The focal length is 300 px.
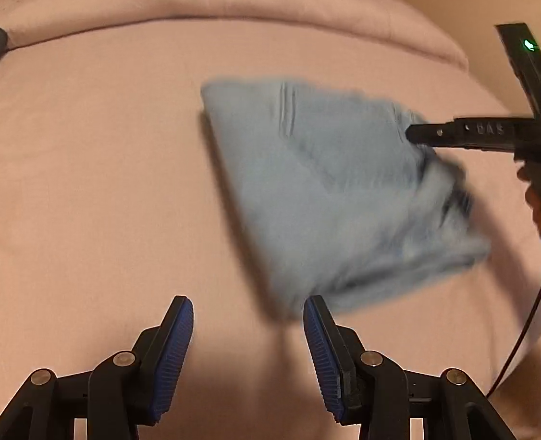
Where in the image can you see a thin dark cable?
[534,307]

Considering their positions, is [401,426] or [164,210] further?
[164,210]

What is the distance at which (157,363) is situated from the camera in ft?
0.232

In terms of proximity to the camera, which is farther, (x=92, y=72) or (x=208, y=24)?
(x=208, y=24)

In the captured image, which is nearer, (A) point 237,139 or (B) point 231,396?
(B) point 231,396

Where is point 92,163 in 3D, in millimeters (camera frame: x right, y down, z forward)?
(-137, -45, 200)

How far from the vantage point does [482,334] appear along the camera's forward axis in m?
0.182

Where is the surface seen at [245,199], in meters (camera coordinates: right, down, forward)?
(-0.014, -0.011, 0.171)

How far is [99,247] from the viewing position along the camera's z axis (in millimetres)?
160

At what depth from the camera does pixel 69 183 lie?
0.602 feet

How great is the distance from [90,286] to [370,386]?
14.9 cm

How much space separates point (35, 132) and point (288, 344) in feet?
0.922

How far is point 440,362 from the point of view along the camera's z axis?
161 millimetres

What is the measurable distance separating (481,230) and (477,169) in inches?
4.87

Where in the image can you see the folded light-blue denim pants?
(330, 195)

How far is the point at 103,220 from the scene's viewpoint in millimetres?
172

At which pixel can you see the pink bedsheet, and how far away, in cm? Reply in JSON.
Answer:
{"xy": [61, 195], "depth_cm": 17.6}

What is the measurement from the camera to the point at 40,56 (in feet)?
1.024

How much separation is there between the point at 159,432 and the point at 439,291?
20.4 centimetres

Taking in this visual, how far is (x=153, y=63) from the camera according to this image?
1.052 ft
